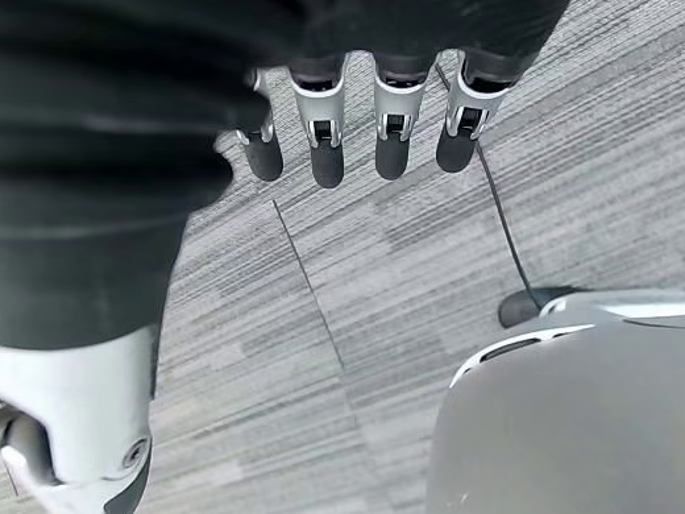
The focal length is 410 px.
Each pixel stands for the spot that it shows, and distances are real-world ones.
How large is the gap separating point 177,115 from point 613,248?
61.5 cm

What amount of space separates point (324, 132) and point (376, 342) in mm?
518

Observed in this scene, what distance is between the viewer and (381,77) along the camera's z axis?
13.3 cm

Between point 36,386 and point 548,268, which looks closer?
point 36,386

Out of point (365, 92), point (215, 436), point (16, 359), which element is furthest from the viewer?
point (215, 436)

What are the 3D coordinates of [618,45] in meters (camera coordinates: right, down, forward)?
(0.332, -0.256, 0.539)

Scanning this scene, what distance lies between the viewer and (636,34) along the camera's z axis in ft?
1.749

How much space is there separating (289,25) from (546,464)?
18.4 centimetres

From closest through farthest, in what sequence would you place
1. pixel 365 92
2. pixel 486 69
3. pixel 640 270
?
1. pixel 486 69
2. pixel 640 270
3. pixel 365 92

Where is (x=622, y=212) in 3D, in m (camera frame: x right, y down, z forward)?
(0.346, -0.054, 0.549)

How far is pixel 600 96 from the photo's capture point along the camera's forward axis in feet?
1.797

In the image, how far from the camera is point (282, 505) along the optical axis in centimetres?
71.5

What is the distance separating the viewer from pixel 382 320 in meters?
0.642

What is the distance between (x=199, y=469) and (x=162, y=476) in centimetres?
9.4

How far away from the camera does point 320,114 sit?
0.154m

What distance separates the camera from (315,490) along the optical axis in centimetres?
69.5

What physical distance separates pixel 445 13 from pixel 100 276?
71 millimetres

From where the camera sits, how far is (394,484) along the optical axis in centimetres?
65.5

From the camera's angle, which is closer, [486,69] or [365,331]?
[486,69]

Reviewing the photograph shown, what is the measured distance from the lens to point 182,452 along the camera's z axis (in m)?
0.775

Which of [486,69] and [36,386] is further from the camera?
[486,69]

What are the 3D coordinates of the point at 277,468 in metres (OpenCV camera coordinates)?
(-0.114, 0.369, 0.714)

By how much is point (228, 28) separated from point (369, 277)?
1.942 feet
